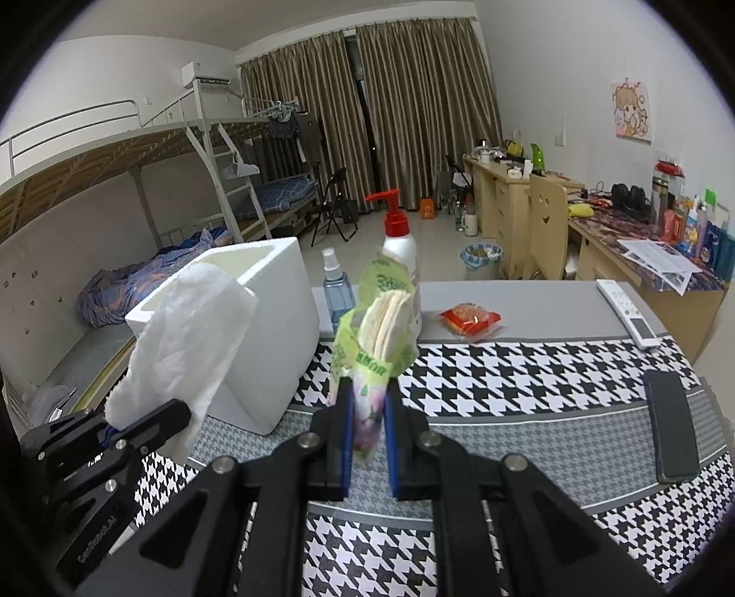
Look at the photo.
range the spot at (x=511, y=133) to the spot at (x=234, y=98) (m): 3.69
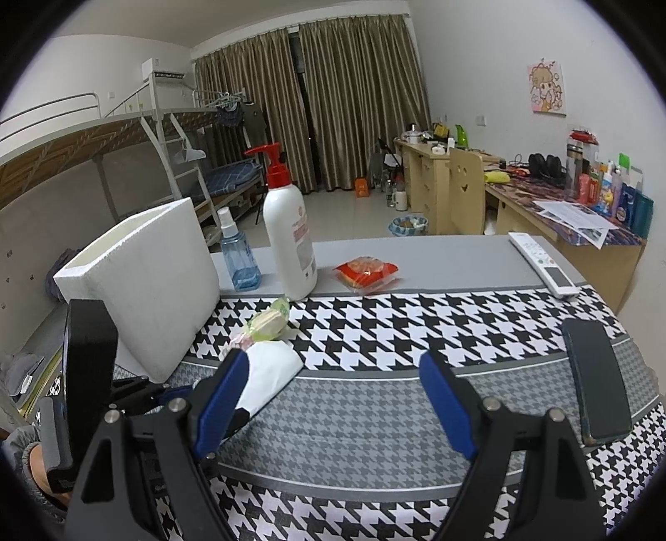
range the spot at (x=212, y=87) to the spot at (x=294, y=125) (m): 1.59
